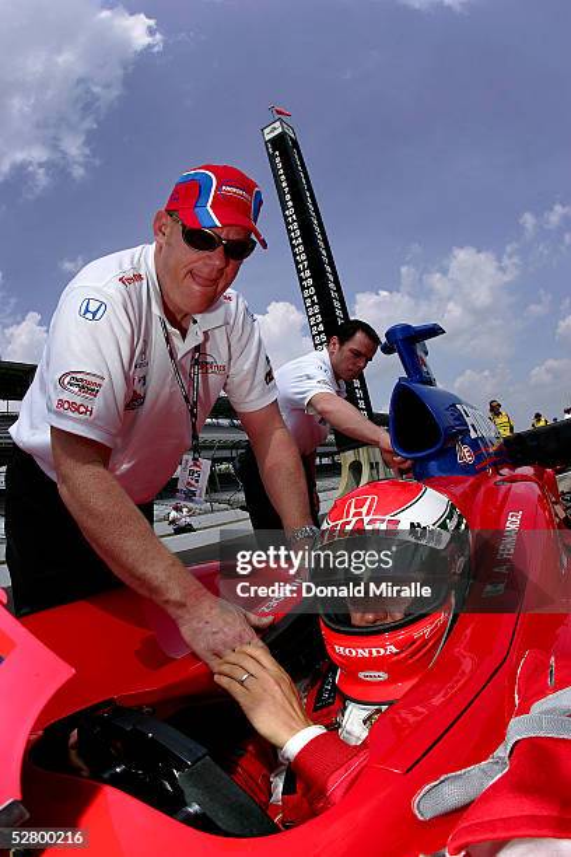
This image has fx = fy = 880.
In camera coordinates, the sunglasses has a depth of 141 cm.
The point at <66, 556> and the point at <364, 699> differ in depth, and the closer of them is the point at <364, 699>.
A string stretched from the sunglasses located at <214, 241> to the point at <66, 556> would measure 63 cm.
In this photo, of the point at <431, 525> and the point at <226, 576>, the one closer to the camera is the point at <431, 525>.
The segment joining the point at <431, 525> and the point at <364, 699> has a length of 27 cm.
